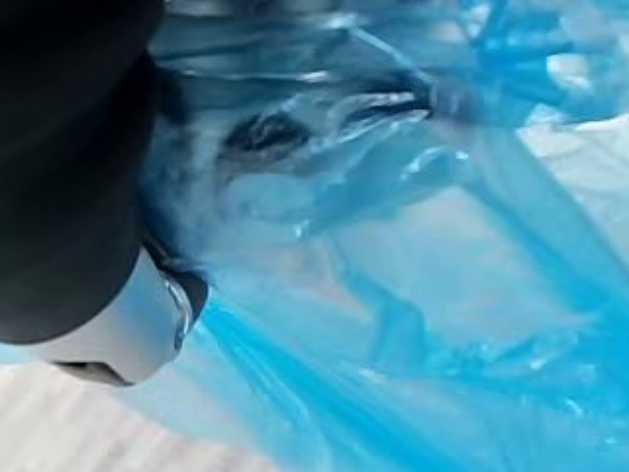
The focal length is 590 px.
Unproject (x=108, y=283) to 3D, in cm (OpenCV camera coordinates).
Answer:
(-2.7, 0.6, 7.7)

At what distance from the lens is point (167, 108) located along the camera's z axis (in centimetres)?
8.3

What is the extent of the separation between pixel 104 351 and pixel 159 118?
3.6 centimetres

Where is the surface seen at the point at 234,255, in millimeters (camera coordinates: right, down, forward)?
(-14, 4, 105)

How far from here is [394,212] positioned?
14.3 cm

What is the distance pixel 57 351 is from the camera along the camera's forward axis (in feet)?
0.28

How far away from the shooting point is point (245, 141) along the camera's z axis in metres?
0.09

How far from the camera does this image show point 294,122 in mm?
93

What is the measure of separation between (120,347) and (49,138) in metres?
0.04

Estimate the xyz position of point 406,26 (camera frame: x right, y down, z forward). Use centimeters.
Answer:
(1.4, -3.3, 9.5)

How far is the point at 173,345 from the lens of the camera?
10.2cm

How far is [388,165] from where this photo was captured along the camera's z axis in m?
0.11

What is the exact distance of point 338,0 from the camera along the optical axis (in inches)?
3.34

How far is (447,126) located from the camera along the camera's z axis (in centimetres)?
11.6
